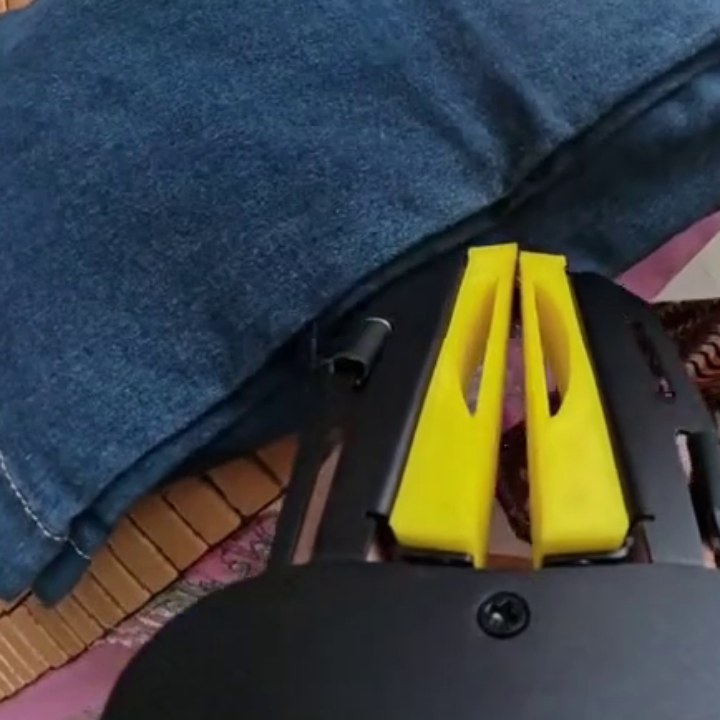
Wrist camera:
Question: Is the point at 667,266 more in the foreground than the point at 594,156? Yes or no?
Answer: no

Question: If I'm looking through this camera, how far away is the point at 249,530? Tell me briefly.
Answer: 231 mm, roughly.

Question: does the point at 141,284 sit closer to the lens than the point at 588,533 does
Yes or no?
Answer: no

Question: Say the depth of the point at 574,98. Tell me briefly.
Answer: Depth: 159 mm.

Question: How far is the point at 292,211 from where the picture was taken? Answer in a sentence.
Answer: It's about 175 mm away.

